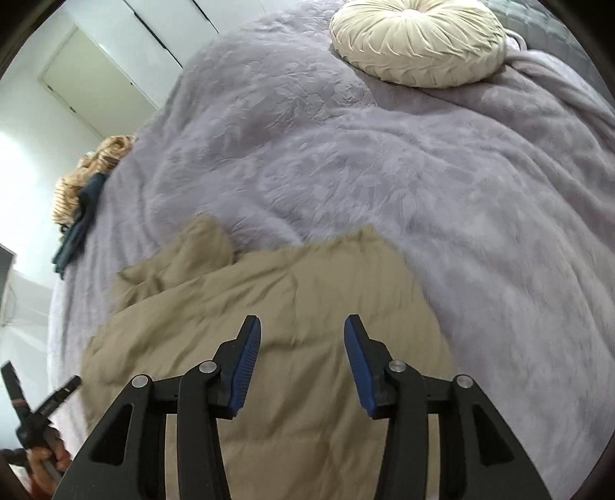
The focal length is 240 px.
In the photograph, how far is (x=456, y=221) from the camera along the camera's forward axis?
0.693 ft

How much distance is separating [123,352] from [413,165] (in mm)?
422

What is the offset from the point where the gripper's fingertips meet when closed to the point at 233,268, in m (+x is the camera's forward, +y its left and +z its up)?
(0.110, 0.074, 0.028)

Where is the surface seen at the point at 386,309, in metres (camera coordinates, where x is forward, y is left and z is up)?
(0.171, -0.064, -0.037)

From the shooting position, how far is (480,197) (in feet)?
0.682

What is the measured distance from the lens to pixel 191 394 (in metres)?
0.061

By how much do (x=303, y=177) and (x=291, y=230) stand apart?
0.089 meters

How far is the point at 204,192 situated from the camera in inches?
14.58

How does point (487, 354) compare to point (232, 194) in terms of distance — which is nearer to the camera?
point (487, 354)

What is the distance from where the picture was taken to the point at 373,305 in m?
0.176

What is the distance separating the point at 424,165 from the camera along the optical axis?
0.254m

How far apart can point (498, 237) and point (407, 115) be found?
0.250m

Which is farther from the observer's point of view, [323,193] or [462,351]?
[323,193]

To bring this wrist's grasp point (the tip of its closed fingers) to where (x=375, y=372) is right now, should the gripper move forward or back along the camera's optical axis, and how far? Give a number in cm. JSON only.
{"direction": "back", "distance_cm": 5.4}

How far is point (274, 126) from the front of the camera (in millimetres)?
352

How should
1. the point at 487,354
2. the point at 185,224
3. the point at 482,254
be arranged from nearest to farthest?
the point at 487,354, the point at 482,254, the point at 185,224

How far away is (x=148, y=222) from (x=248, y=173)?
24.9 cm

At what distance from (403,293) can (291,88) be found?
1.223 ft

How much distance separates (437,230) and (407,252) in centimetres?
4.2

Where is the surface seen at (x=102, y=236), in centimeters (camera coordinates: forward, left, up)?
(50.5, 59.1, 7.2)

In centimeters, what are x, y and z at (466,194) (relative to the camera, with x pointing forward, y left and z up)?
(21.7, -18.9, 7.7)

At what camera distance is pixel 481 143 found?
0.229m

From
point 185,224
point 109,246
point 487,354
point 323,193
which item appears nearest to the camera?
point 487,354

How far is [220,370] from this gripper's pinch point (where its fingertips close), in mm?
63

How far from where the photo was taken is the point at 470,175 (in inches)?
8.79

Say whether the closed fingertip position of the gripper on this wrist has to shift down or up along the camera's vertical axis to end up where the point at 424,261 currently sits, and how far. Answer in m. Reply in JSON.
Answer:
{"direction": "up", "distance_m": 0.036}
